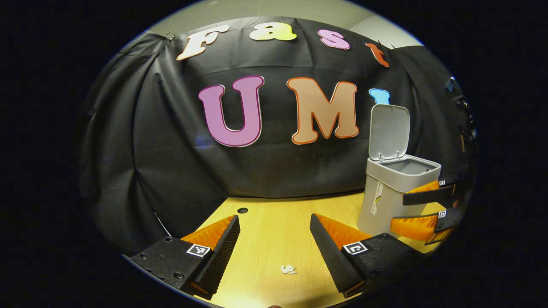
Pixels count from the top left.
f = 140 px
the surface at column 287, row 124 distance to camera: 51.5 cm.
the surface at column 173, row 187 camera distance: 53.5 cm.
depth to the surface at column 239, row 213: 55.6 cm.
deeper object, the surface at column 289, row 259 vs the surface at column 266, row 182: The surface at column 266, row 182.
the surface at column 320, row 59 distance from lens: 44.4 cm.
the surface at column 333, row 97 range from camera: 48.3 cm.
